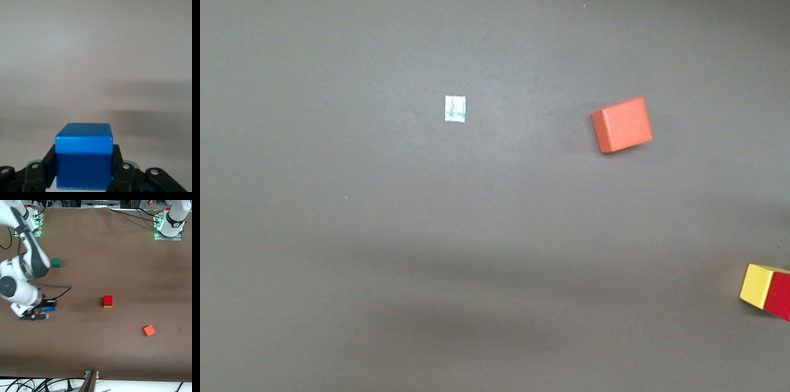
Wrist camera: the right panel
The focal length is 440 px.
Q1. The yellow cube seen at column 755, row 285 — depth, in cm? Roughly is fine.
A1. Approx. 56cm

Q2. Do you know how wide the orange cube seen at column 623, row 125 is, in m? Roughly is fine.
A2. Approx. 0.06m

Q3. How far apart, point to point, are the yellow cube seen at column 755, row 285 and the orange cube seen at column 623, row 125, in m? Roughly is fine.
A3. Approx. 0.27m

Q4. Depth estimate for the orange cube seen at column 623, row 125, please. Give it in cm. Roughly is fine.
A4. Approx. 50cm

